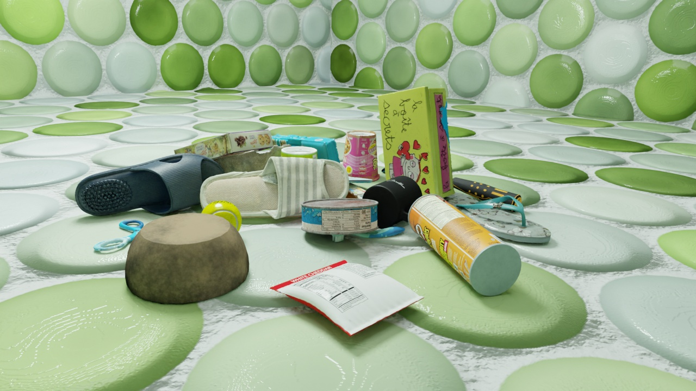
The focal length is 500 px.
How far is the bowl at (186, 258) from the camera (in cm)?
67.8
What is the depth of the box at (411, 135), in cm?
100.4
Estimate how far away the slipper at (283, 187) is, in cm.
90.6
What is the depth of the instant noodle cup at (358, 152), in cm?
118.6
